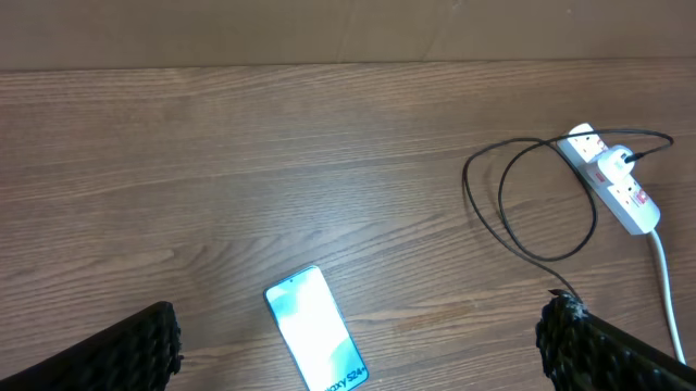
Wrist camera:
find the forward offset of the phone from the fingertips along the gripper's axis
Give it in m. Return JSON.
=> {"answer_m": 0.262}
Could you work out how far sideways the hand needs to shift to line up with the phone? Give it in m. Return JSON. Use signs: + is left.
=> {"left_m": 0.051}
